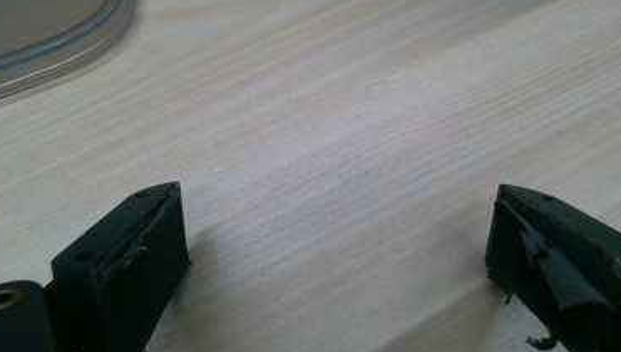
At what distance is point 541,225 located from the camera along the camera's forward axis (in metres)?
0.070

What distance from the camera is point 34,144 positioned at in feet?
0.390

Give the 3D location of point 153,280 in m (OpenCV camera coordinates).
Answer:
(-0.033, 0.022, 0.074)

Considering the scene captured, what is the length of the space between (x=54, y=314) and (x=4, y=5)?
6.03 inches

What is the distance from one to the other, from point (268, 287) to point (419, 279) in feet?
0.135

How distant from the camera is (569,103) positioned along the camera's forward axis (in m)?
0.129

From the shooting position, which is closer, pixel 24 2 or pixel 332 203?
pixel 332 203

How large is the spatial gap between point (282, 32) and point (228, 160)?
6.1 centimetres

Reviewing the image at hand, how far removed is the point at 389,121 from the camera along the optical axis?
0.408 ft

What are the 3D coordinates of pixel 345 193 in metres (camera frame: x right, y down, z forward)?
(0.011, 0.005, 0.111)

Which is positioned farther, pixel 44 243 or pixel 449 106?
pixel 449 106

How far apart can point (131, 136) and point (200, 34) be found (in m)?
0.052

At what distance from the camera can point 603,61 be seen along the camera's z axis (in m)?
0.139

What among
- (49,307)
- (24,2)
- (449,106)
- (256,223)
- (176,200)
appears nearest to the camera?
(49,307)

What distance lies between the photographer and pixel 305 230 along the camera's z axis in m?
0.106

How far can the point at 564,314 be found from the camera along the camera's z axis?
63mm

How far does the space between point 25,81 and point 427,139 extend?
0.142 meters

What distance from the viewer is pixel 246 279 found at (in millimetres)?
99

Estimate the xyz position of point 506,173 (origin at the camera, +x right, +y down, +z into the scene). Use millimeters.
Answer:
(62, -1, 115)

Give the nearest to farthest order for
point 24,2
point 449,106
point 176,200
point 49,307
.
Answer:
point 49,307, point 176,200, point 449,106, point 24,2

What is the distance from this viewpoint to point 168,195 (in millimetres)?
83

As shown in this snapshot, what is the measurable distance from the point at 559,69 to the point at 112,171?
16.2 centimetres

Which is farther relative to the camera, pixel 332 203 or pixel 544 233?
pixel 332 203
